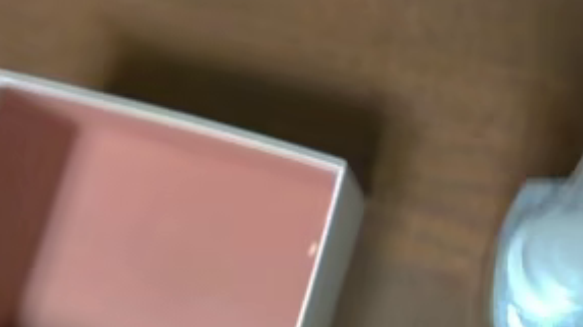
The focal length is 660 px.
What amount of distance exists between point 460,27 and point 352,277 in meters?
0.158

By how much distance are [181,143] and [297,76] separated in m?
0.080

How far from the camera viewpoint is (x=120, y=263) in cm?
40.1

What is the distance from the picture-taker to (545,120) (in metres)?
0.364

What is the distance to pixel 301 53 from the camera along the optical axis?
40.6cm

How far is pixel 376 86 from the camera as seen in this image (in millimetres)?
391

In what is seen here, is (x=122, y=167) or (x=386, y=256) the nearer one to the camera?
(x=386, y=256)

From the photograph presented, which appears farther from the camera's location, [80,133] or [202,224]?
[80,133]

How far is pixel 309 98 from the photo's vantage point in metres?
0.399

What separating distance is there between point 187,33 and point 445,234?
0.660 ft

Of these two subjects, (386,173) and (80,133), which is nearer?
(386,173)

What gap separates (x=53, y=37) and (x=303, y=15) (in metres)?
0.162

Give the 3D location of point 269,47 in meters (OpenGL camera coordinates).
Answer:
(-0.012, 0.069, -0.412)

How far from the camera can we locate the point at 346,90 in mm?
395

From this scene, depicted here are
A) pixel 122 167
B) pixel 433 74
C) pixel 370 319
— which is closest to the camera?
pixel 370 319

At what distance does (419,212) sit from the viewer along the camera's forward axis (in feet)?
1.208

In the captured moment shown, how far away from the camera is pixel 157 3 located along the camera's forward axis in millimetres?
436

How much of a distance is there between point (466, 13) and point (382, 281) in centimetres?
16.4

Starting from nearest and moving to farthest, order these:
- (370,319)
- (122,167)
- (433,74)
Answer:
(370,319) < (433,74) < (122,167)

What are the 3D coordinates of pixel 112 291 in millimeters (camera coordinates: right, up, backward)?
(-105, -77, -398)

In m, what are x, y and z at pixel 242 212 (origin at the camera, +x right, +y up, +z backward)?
(-0.027, -0.029, -0.391)

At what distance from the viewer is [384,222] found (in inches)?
14.63

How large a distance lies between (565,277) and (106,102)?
0.228 m
